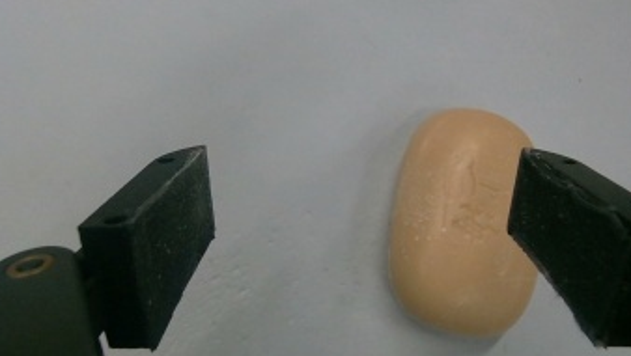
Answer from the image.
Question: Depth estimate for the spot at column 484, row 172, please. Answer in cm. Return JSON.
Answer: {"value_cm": 15.4}

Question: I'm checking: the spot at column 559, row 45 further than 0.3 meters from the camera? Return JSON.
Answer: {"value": false}

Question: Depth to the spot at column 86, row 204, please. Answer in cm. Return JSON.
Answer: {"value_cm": 17.6}

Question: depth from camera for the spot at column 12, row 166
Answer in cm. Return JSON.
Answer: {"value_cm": 18.2}

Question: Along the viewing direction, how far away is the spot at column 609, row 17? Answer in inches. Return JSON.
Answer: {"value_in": 8.3}

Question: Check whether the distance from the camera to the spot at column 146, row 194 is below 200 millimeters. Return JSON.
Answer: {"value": true}

